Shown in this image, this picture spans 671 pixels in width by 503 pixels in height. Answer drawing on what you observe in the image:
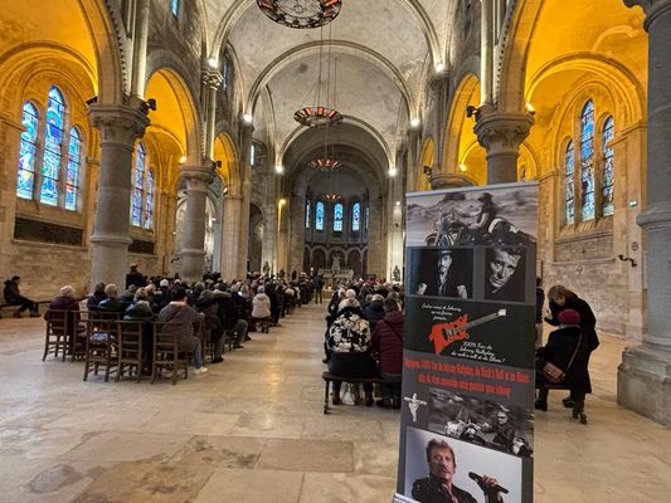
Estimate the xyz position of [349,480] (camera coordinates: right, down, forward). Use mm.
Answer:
(99, 1649, 3209)

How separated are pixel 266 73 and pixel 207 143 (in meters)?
8.59

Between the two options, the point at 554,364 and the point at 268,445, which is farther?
the point at 554,364

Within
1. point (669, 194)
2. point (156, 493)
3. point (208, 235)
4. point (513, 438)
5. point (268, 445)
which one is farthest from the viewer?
point (208, 235)

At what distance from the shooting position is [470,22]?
42.9 feet

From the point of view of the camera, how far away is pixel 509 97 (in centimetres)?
985

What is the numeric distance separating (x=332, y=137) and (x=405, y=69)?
49.0ft

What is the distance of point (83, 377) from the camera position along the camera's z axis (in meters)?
5.98

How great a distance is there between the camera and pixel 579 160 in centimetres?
1457

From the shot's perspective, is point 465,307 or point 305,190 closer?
point 465,307

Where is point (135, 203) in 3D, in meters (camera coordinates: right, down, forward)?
(-9.13, -2.21, 20.43)

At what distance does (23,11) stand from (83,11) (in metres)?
2.54

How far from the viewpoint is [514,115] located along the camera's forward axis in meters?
9.76

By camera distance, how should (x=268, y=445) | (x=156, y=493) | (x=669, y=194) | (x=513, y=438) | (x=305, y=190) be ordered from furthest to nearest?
(x=305, y=190) > (x=669, y=194) > (x=268, y=445) > (x=156, y=493) > (x=513, y=438)

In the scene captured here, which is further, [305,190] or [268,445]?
[305,190]

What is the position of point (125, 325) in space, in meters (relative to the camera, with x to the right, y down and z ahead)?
(-2.86, 1.00, 6.09)

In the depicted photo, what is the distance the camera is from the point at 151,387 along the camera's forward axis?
18.7ft

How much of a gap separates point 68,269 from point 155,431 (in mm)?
13393

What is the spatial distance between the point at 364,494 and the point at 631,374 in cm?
373

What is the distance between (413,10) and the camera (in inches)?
681

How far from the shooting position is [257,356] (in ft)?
26.8

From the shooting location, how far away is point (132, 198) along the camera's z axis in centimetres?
2007

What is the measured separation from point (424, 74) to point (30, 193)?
16.7 m
